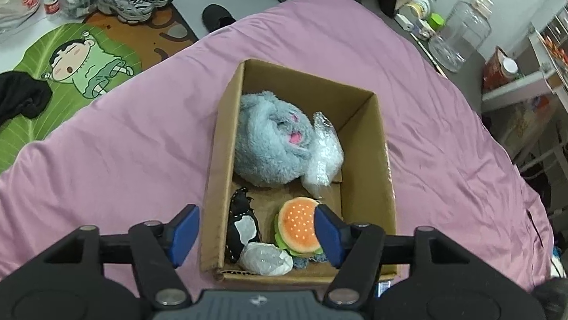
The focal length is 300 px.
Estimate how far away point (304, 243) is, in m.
0.243
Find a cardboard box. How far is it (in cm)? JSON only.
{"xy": [360, 196], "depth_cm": 28.8}
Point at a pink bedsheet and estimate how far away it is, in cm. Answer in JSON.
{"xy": [132, 157], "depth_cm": 28.3}
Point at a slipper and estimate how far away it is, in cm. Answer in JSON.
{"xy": [215, 17], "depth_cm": 102.6}
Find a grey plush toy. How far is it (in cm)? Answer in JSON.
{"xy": [275, 133], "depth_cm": 26.5}
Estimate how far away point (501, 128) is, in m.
0.734
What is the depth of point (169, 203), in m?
0.273
